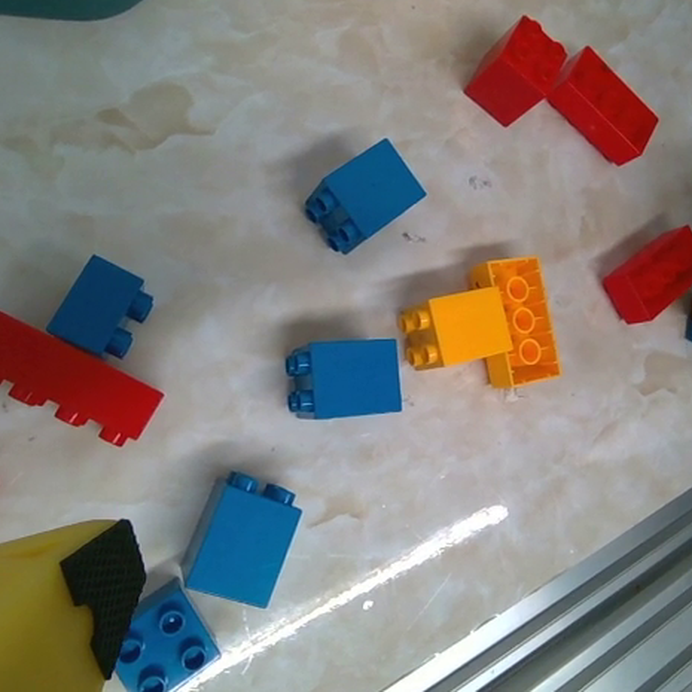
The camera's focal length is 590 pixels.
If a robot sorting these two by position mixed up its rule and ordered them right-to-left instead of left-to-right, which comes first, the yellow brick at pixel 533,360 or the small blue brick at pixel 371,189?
the yellow brick
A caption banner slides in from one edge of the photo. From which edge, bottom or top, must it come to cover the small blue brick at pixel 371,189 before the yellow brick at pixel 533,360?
top
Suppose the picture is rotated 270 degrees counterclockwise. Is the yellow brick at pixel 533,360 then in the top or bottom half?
bottom
